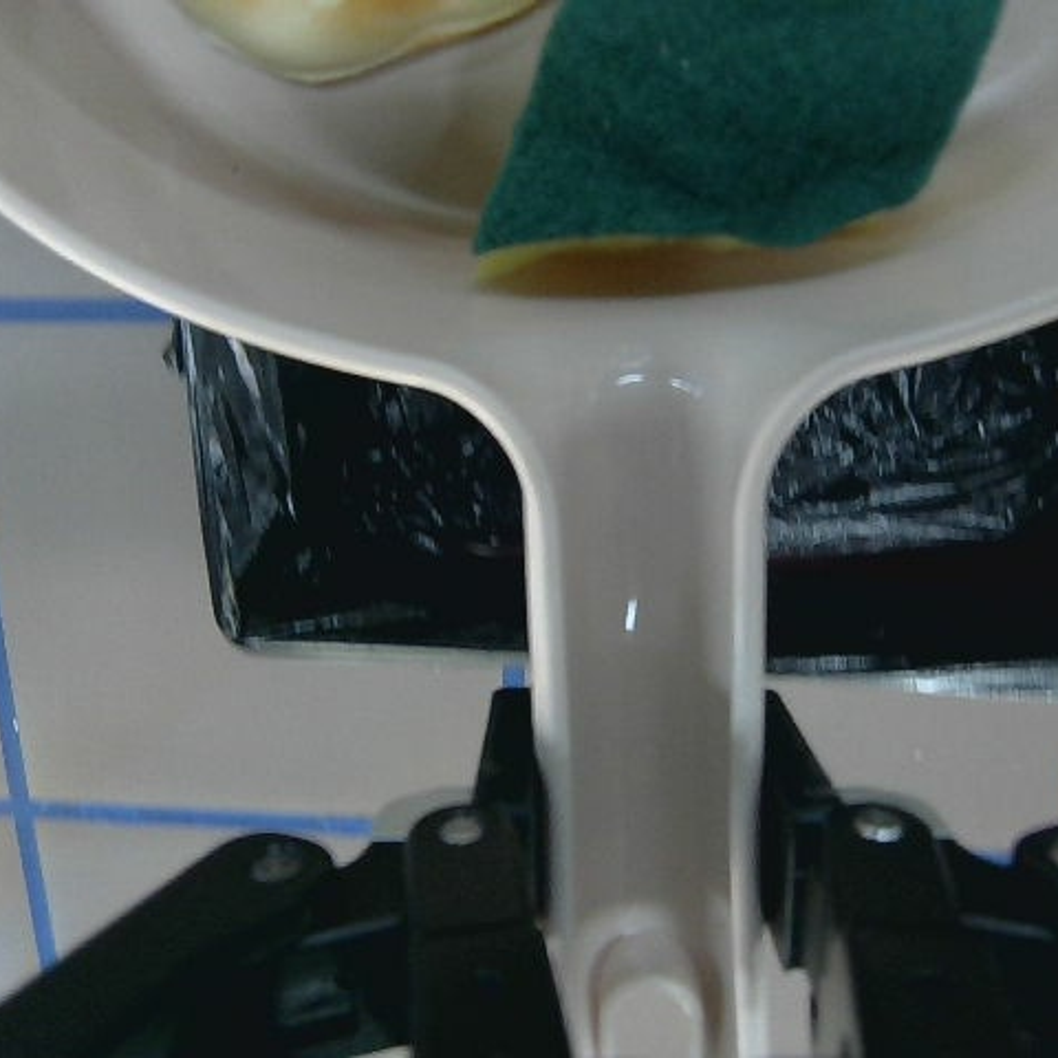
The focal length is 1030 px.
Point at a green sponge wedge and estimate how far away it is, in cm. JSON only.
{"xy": [765, 122], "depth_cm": 14.8}
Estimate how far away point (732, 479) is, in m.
0.132
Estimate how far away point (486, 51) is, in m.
0.177
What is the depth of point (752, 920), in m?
0.134
